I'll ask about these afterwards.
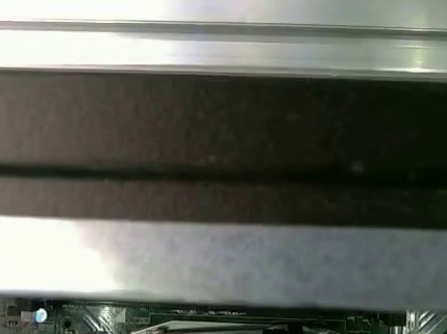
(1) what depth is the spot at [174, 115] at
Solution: roughly 33 mm
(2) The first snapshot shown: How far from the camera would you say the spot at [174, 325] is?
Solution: roughly 179 mm
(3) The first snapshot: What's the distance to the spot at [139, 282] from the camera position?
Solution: roughly 33 mm
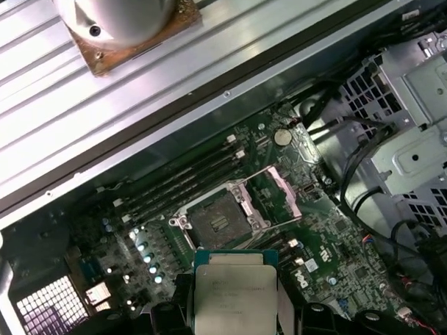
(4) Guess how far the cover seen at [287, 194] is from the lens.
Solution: roughly 322 mm
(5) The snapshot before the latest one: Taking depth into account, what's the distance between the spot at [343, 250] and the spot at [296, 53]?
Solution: roughly 196 mm
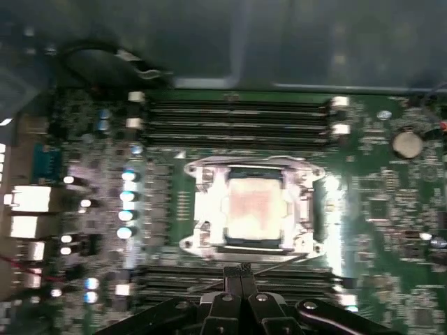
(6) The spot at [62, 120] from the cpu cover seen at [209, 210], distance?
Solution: roughly 136 mm
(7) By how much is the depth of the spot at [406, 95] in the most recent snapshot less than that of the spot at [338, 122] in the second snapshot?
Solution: 148 mm
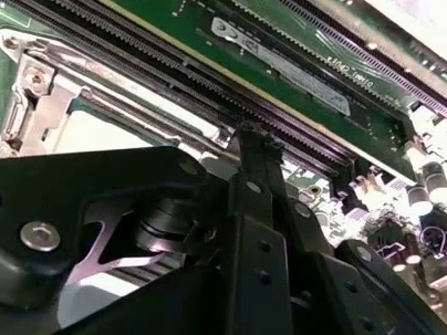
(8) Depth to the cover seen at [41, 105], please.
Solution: roughly 158 mm
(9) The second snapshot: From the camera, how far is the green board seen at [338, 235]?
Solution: roughly 339 mm
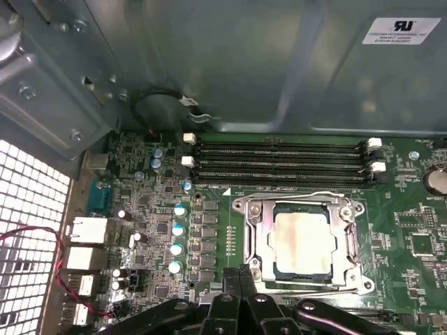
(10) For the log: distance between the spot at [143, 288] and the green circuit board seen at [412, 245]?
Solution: roughly 202 mm
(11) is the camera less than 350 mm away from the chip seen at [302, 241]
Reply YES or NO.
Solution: YES
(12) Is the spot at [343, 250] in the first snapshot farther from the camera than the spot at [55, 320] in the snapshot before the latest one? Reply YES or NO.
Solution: NO
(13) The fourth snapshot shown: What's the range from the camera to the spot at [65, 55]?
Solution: roughly 147 mm
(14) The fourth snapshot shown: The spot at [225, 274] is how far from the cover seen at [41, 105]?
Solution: roughly 110 mm
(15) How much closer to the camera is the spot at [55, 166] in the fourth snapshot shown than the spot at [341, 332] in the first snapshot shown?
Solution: 82 mm
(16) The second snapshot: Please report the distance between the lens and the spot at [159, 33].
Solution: roughly 366 mm
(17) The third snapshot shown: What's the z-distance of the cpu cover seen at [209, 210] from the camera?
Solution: roughly 200 mm
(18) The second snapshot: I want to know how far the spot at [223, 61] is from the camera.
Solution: roughly 375 mm
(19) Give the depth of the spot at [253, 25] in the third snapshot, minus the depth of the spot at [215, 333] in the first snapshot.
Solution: -32 mm
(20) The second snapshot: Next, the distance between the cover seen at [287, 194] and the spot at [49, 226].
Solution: roughly 241 mm
